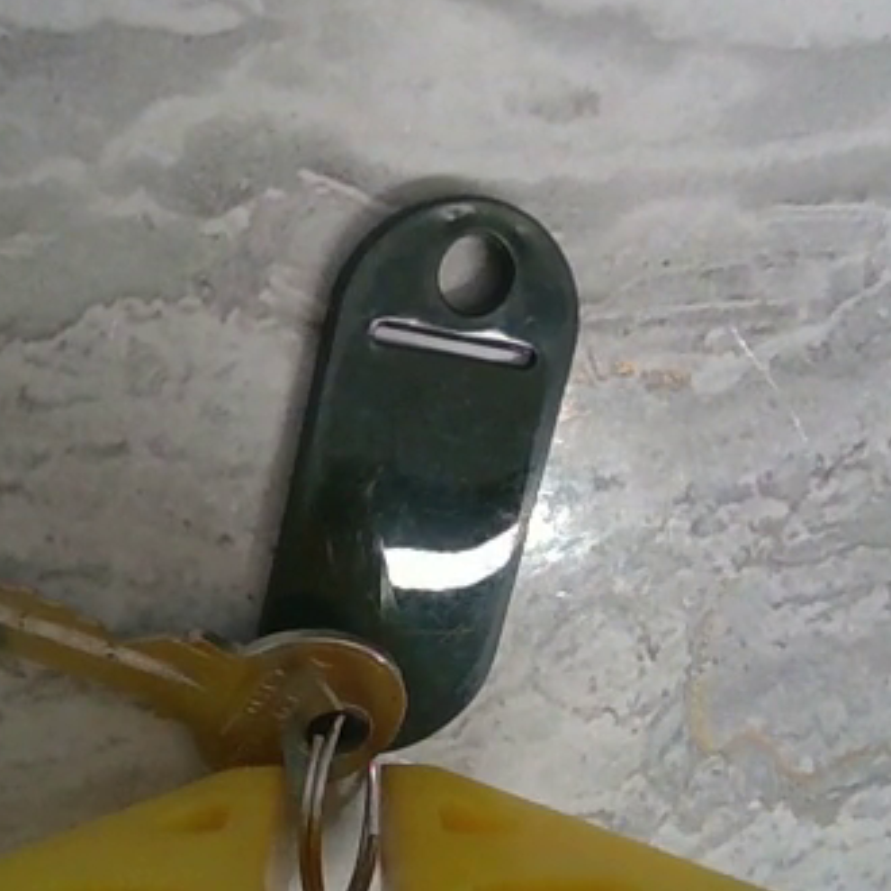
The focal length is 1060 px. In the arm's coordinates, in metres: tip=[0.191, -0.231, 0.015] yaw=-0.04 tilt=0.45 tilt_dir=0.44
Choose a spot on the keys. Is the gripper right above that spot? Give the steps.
Keys: at (117, 657)
Spot straight below the gripper: (323, 816)
Offset right in the image ≈ -0.017 m
Offset up in the image ≈ 0.018 m
Image right, in the arm's axes = (cos(yaw), sin(yaw)) = (cos(-0.04), sin(-0.04)) = (0.999, -0.040)
Image up, in the arm's axes = (-sin(yaw), cos(yaw)) = (0.040, 0.999)
Move = offset right × image right + offset up × image up = -0.017 × (0.999, -0.040) + 0.018 × (0.040, 0.999) = (-0.016, 0.019) m
Target = tip + move = (0.191, -0.231) + (-0.016, 0.019) = (0.175, -0.212) m
Length of the move = √((-0.016)² + 0.019²) = 0.025 m
Lined up (within 0.02 m)? 0.025 ≥ 0.02, so no
